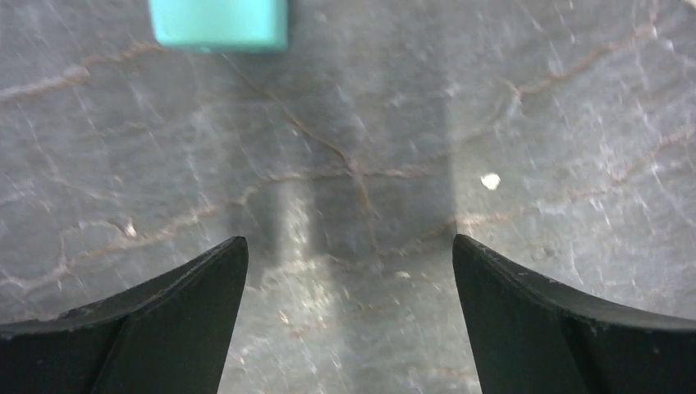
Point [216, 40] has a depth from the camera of 11.2cm.
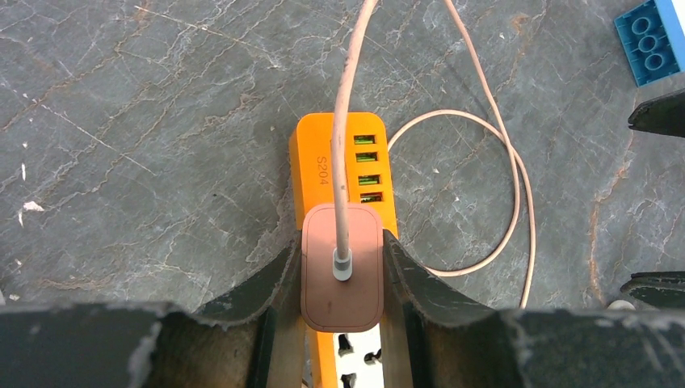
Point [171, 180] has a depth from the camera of 18.6cm.
